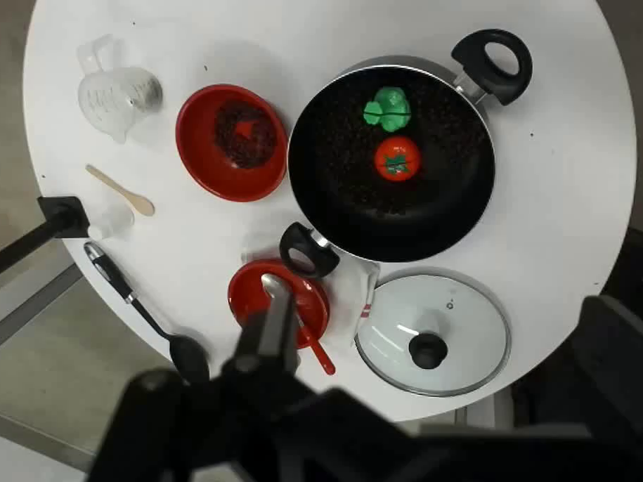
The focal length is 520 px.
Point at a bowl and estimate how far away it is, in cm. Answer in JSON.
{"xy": [198, 151], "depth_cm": 72.5}
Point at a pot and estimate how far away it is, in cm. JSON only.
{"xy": [395, 224], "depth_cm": 70.6}
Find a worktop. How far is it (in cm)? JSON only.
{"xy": [549, 231], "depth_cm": 67.0}
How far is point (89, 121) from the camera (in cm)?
77.8
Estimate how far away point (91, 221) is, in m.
0.896
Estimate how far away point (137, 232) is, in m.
0.881
